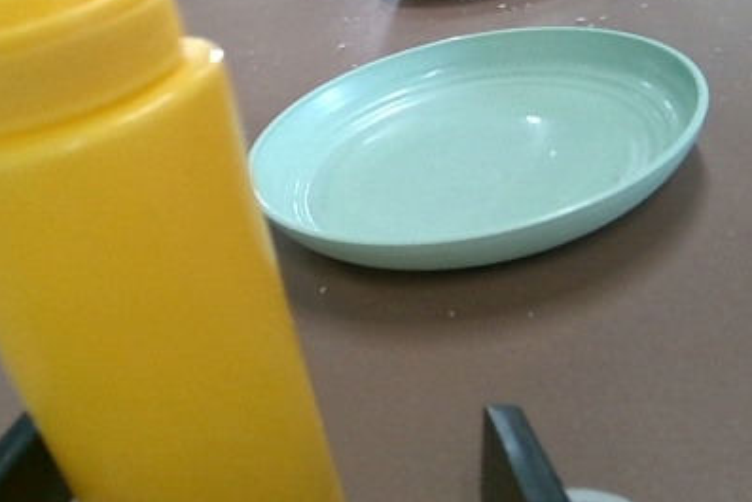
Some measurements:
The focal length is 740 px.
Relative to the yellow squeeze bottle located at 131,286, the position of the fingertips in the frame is lower.
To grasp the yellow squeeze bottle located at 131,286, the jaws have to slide left.
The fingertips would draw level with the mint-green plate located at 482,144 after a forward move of 18 centimetres.
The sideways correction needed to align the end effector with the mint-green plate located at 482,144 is 8 centimetres to the right.
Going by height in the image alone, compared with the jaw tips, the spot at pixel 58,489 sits lower.
